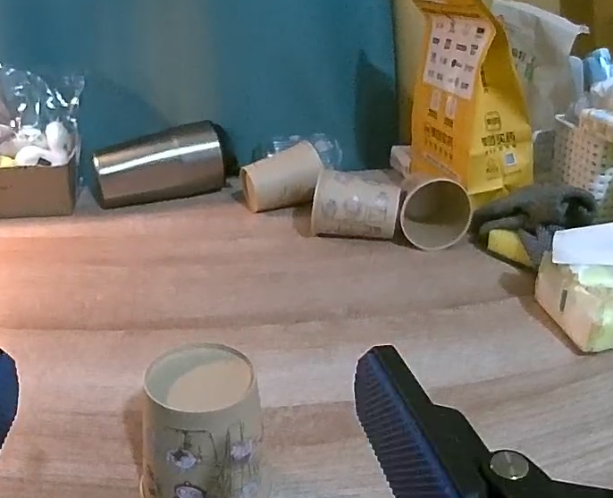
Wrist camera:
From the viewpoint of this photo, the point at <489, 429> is 32.7cm away.
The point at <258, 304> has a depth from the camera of 45.7cm.
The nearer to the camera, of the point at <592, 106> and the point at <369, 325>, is the point at <369, 325>.
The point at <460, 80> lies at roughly 55.0cm from the camera.
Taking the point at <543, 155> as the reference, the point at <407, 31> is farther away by 11.1cm.
